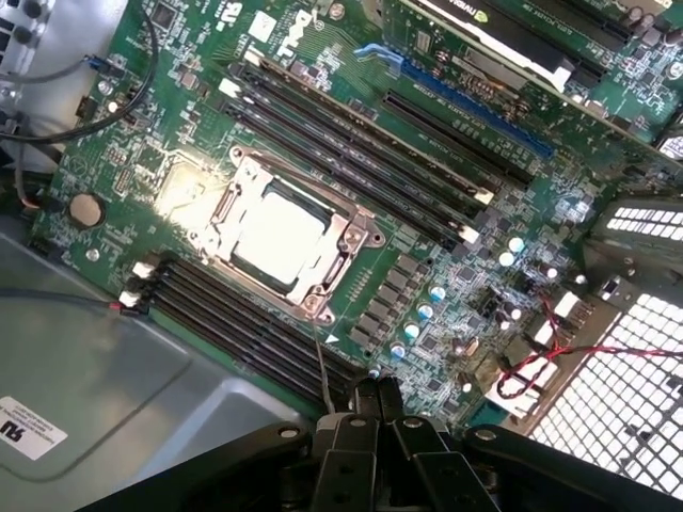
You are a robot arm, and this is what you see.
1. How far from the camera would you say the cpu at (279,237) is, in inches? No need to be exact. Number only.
10
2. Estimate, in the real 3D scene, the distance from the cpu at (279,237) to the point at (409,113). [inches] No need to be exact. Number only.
4
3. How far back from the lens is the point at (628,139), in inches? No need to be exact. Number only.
6
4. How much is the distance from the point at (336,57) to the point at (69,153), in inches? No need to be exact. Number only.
7
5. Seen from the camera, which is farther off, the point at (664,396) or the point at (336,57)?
point at (336,57)
